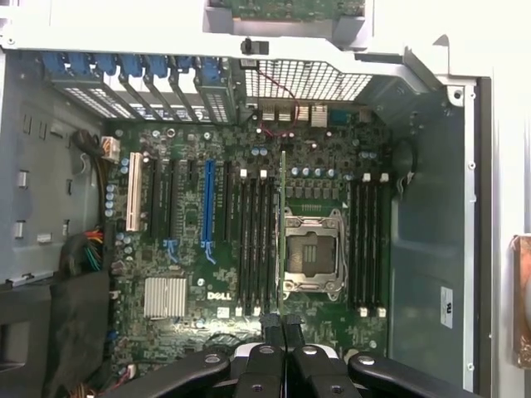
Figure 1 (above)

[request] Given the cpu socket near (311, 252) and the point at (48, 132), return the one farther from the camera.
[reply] It would be the cpu socket near (311, 252).
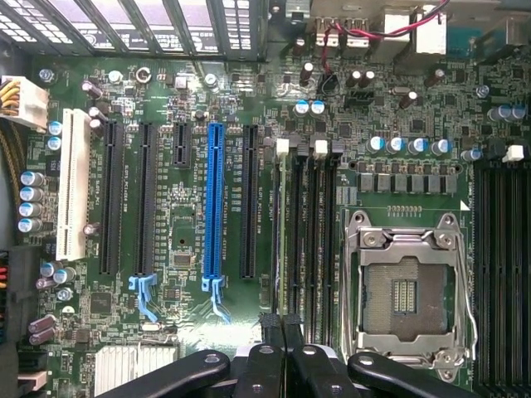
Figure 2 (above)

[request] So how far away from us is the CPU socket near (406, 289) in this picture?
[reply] The CPU socket near (406, 289) sits about 196 millimetres away.
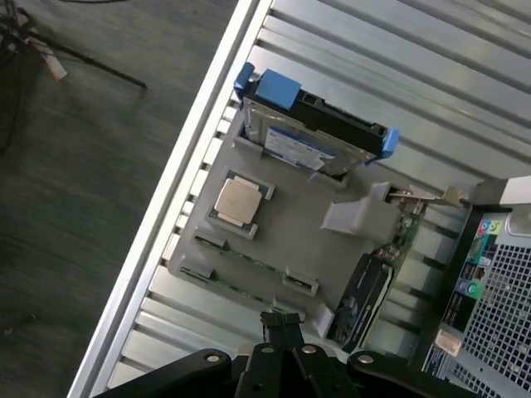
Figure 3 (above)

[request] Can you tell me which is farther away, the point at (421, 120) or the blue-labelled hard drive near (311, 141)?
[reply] I'd go with the point at (421, 120).
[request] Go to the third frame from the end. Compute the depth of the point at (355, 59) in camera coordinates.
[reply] Looks like 247 millimetres.
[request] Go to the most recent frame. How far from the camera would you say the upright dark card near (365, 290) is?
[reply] Roughly 306 millimetres.
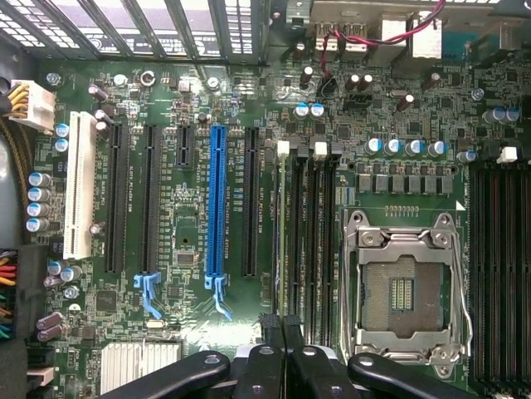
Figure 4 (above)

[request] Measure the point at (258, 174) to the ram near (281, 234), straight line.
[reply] I get 39 millimetres.
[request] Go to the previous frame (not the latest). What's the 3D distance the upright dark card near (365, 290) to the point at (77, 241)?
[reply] That's roughly 1179 millimetres.
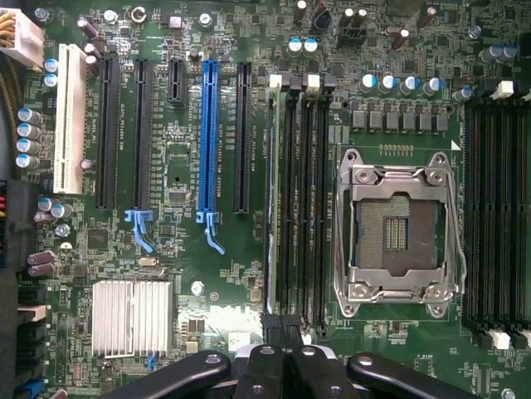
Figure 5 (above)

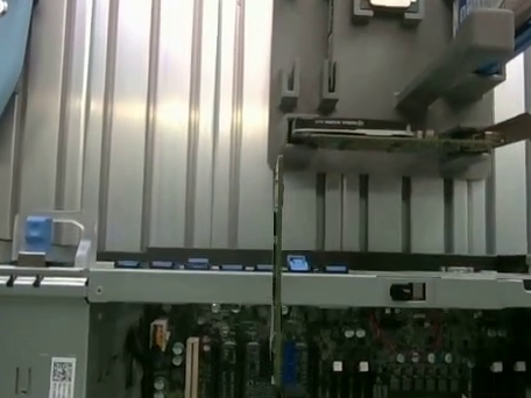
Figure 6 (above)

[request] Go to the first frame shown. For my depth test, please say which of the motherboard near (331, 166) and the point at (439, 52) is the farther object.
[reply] The motherboard near (331, 166) is further.
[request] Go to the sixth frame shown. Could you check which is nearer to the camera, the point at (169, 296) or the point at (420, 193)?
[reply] Should be the point at (169, 296).
